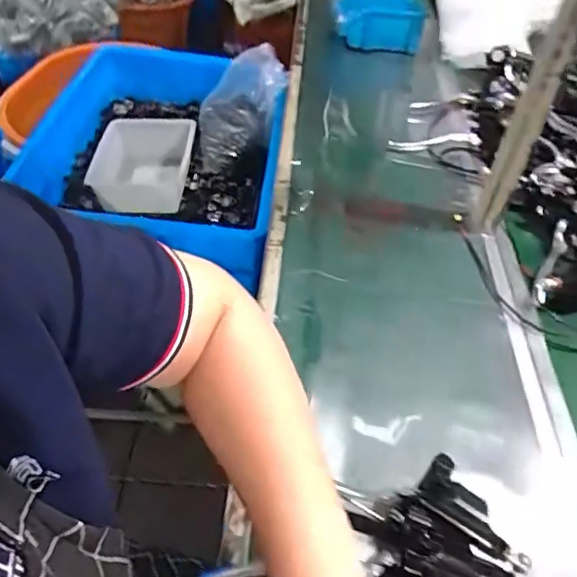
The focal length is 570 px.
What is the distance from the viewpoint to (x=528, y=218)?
0.81 meters

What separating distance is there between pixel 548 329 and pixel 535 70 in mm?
615

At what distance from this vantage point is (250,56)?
3.219 feet

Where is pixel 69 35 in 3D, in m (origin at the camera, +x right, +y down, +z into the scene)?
(-0.757, -0.875, 1.975)

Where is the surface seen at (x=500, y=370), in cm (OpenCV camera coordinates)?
(21.5, 8.3, 58.0)

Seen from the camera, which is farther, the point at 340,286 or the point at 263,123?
the point at 263,123

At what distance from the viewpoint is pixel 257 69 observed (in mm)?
986

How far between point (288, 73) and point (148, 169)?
1.012 ft

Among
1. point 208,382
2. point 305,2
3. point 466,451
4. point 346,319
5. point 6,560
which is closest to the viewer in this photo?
point 6,560

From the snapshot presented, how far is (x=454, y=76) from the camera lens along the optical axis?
1160 millimetres

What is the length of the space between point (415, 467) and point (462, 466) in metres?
0.04

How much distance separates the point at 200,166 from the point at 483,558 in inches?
32.64

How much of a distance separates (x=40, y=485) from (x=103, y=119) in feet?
3.41

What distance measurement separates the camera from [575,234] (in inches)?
28.78

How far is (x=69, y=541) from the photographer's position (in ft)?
0.94

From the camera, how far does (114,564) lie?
323 mm

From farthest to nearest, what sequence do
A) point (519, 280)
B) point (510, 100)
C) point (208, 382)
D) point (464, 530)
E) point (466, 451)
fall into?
point (510, 100) → point (519, 280) → point (466, 451) → point (464, 530) → point (208, 382)

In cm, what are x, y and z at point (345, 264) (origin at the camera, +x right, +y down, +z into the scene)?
(6.9, -2.9, 69.4)

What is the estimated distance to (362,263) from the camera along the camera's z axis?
697mm

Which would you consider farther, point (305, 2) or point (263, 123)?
point (305, 2)

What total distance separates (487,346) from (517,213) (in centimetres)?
28.9

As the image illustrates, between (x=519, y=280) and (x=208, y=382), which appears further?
(x=519, y=280)

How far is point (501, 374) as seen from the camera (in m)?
0.58
